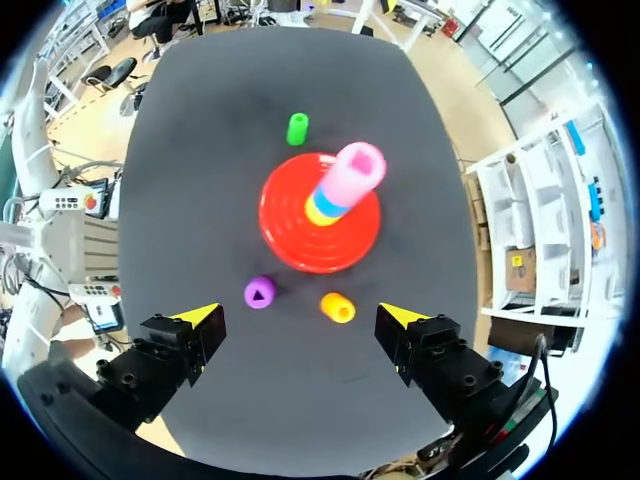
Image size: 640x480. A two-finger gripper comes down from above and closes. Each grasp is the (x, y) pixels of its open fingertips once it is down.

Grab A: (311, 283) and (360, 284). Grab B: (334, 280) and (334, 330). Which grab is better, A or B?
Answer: B

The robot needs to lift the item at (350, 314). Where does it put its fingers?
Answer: [[322, 320], [347, 291]]

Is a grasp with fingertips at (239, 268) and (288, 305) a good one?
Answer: Yes

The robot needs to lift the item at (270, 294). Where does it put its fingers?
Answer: [[243, 279], [279, 301]]

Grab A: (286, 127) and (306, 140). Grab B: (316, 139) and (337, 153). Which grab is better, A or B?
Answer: A

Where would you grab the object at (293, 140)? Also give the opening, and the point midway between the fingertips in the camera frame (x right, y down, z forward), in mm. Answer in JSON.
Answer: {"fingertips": [[281, 130], [312, 134]], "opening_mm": 47, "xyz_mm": [-16, -151, 291]}

